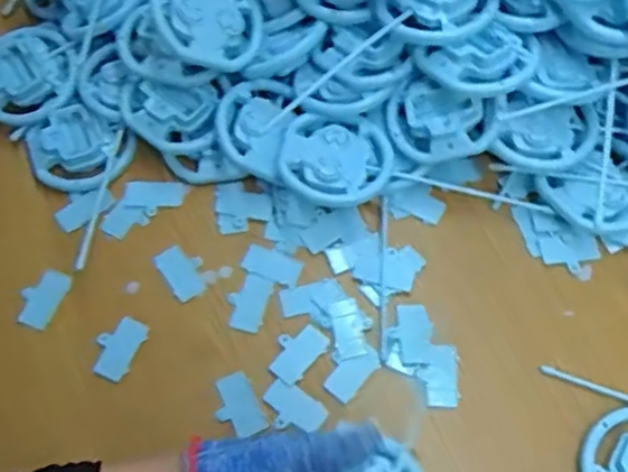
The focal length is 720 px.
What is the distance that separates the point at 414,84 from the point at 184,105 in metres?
0.22

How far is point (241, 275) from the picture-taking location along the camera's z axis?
65.4cm

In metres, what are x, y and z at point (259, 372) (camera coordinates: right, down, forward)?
(-0.047, 0.116, 0.614)

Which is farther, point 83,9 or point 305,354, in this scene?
point 83,9

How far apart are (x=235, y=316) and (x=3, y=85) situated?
0.33m

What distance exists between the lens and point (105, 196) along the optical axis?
0.69m

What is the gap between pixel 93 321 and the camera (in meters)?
0.64

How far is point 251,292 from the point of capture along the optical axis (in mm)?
645

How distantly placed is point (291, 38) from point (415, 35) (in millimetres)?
125

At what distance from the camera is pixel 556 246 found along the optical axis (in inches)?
25.92

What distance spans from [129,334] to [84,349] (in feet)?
0.13

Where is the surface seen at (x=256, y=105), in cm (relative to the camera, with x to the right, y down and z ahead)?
(-5.5, -12.4, 68.7)

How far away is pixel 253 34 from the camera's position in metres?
0.68

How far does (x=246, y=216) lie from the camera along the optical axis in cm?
67.7

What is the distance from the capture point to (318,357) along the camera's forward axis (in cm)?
61.9

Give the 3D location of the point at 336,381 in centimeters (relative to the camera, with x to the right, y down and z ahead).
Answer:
(1.9, 12.2, 60.7)

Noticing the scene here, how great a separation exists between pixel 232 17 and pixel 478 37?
22.2 centimetres

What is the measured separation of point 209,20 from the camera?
63.9 cm

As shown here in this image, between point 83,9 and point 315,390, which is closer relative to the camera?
point 315,390

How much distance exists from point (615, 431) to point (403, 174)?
27.8 cm

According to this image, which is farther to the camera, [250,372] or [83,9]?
[83,9]
